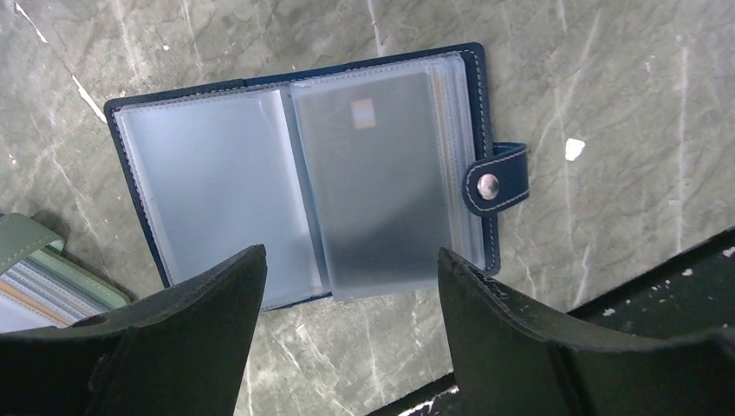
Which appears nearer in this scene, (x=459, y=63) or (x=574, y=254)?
(x=459, y=63)

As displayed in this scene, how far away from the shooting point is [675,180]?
169 millimetres

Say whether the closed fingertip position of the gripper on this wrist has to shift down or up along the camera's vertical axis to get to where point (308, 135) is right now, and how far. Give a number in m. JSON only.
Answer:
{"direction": "up", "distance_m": 0.048}

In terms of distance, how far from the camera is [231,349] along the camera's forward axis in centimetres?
11.3

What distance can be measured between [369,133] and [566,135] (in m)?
0.089

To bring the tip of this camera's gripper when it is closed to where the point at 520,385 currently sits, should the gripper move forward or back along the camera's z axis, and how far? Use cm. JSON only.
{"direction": "back", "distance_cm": 7.9}

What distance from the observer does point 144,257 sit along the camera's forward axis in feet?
0.602

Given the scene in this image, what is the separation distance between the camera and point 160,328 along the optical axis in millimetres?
74

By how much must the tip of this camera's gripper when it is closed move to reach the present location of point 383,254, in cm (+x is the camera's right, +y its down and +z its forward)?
(1.3, 0.2, 1.3)

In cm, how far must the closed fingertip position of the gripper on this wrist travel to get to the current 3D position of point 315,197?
2.9

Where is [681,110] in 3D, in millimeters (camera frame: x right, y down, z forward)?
(138, -44, 162)

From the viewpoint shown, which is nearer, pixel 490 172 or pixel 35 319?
pixel 490 172

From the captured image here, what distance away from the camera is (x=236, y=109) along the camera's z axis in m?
0.150

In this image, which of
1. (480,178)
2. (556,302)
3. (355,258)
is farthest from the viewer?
(556,302)

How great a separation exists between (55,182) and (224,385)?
141mm

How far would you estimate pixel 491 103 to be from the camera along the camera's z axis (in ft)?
0.533

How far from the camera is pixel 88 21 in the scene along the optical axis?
158 millimetres

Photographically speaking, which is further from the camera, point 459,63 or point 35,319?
point 35,319

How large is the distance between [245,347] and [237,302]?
0.064 feet

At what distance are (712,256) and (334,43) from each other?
0.666ft

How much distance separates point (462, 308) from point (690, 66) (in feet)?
0.490

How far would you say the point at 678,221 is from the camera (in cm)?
17.4

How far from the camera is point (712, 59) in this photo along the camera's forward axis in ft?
0.514

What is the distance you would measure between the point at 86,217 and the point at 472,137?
0.605 feet

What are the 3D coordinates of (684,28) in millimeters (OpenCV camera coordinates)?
(132, -76, 154)

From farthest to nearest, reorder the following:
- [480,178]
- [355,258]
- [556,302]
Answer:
[556,302], [355,258], [480,178]

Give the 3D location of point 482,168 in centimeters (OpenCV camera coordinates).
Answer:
(4.2, -1.5, 13.7)
